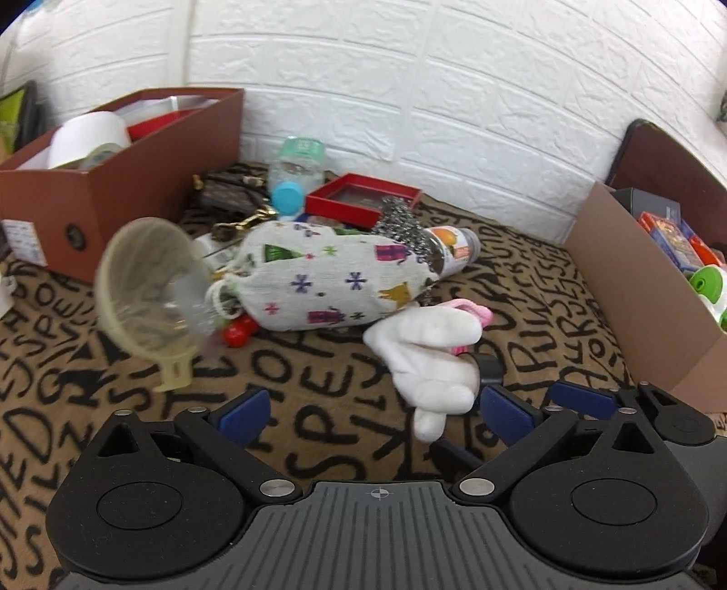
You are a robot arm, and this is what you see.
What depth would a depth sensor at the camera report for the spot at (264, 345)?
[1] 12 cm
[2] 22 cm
[2] 22 cm
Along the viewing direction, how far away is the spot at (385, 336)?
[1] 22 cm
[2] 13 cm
[1] 22 cm
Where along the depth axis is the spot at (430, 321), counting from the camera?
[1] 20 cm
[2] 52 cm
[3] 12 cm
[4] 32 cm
[1] 20 cm
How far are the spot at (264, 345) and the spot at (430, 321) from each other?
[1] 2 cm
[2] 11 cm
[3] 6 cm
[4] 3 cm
[2] 11 cm
